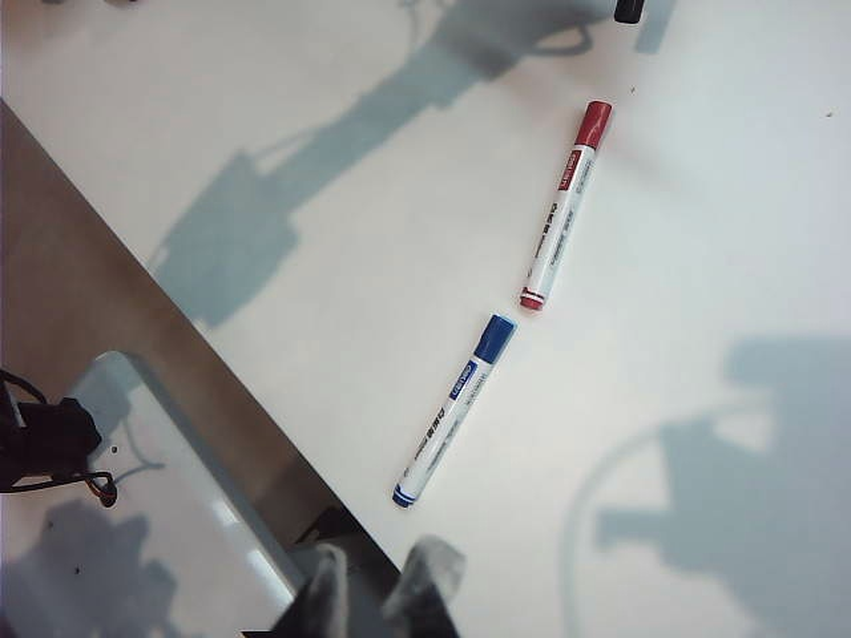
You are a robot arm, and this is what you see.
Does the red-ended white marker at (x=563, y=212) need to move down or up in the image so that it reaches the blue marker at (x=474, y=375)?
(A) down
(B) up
(A)
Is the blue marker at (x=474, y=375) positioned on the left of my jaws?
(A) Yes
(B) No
(B)
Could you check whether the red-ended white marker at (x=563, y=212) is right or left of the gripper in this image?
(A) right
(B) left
(A)
